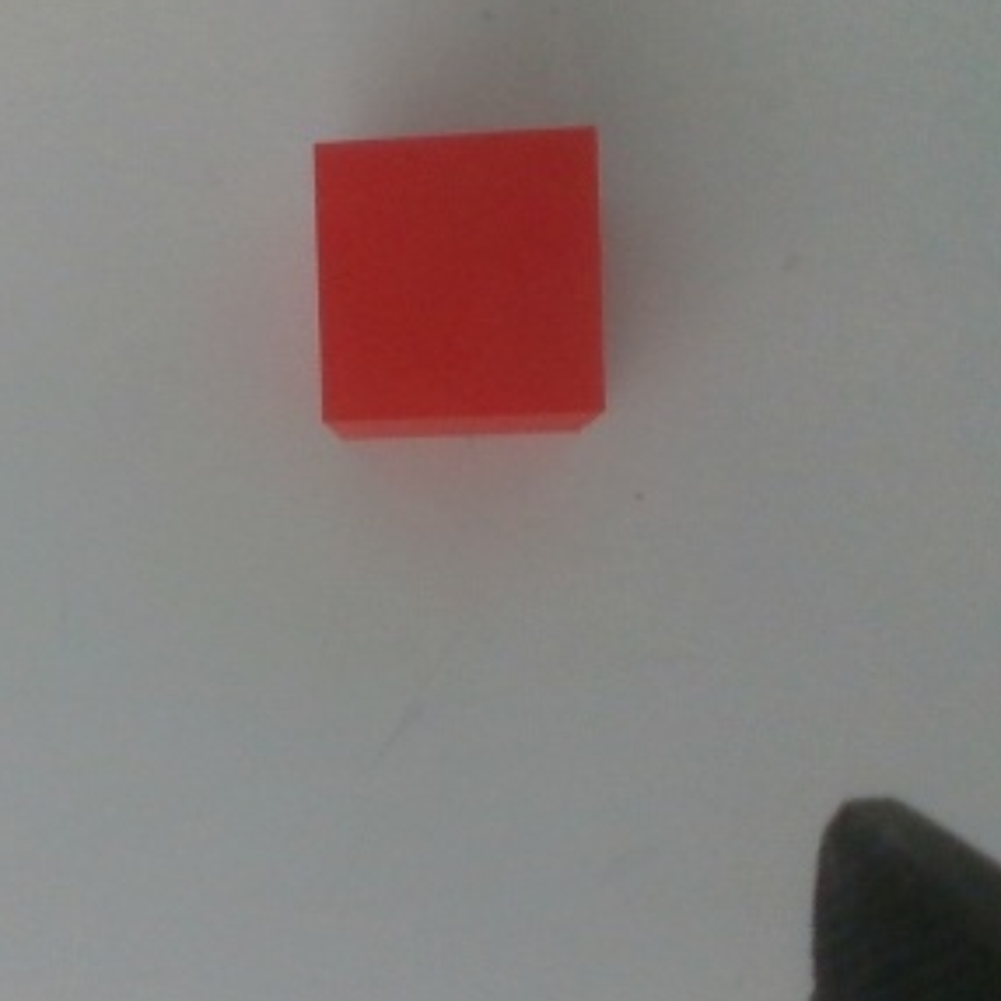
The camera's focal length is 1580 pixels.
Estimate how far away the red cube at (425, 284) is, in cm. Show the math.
Real size ≈ 4.9 cm
Edges: (316, 288), (602, 278)
Size in pixels = √((602 - 316)² + (288 - 278)²) = 286 px
Depth = focal length × real size / size in pixels = 1580 × 4.9 / 286 = 27.1 cm
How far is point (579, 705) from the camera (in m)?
0.322
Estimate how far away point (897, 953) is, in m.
0.103
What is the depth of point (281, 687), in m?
0.330
